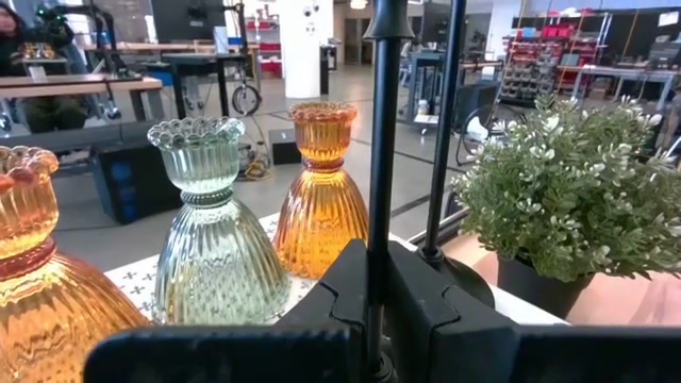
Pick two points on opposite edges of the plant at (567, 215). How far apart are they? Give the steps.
True size ≈ 15.1 cm
Endpoints: (567, 101), (567, 281)
Size in pixels = 281 - 101 = 180 px
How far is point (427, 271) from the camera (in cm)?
8.1
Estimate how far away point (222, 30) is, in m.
2.807
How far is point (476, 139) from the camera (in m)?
3.257
